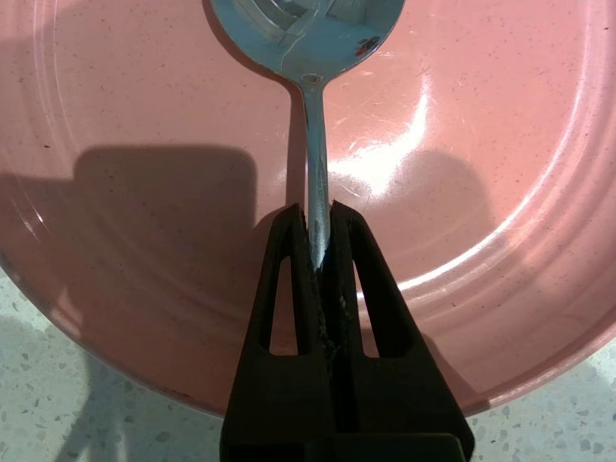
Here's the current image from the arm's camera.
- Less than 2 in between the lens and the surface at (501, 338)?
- No
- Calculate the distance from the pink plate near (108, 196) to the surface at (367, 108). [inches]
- 3.2 in
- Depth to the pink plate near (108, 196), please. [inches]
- 5.1 in
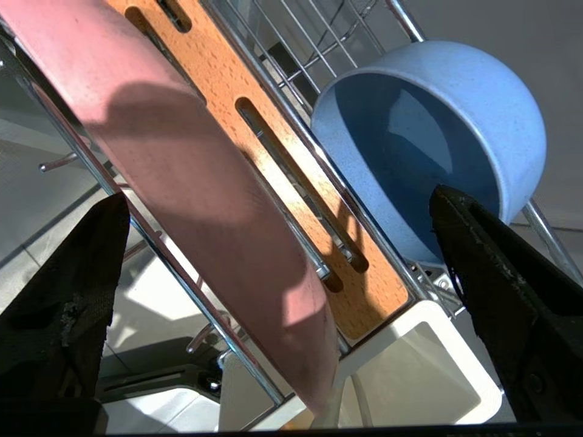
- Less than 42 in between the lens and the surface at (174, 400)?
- Yes
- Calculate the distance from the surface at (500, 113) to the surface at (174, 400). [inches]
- 18.9 in
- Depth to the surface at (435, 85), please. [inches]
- 6.8 in
